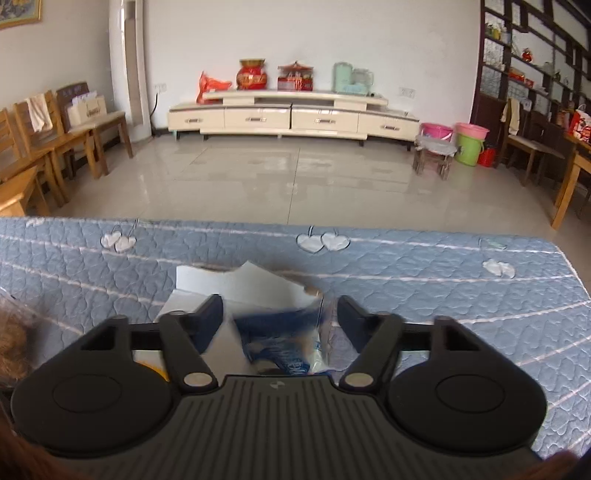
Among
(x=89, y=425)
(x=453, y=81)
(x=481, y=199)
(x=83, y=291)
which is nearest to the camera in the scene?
(x=89, y=425)

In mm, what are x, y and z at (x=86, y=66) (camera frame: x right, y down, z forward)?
(-2014, -1691, 1780)

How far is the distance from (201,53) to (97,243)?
2.601 m

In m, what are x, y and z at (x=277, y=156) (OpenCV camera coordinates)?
(-0.085, -0.612, 2.085)

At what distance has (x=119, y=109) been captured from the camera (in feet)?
7.477

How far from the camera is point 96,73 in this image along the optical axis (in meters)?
1.939

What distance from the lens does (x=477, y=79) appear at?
6.195 ft

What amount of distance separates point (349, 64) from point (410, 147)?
94.9 centimetres

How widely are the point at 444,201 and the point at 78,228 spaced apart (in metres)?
1.830

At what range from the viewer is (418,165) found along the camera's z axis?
6.134 feet

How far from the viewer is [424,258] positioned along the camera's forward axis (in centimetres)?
30.7

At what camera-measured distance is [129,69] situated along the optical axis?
2.069 m

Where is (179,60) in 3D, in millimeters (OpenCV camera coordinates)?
(-1085, -1743, 2187)

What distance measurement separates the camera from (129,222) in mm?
360

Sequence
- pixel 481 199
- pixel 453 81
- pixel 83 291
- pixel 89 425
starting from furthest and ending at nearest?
1. pixel 453 81
2. pixel 481 199
3. pixel 83 291
4. pixel 89 425

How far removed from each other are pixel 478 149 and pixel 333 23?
5.659 ft

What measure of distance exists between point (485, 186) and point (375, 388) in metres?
2.395

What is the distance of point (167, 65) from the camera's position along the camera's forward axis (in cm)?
221.9

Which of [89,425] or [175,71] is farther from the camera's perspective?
[175,71]

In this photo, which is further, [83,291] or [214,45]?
[214,45]

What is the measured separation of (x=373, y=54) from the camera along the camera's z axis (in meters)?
1.987

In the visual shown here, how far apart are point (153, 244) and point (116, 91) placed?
2886 millimetres

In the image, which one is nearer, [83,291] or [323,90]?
[83,291]
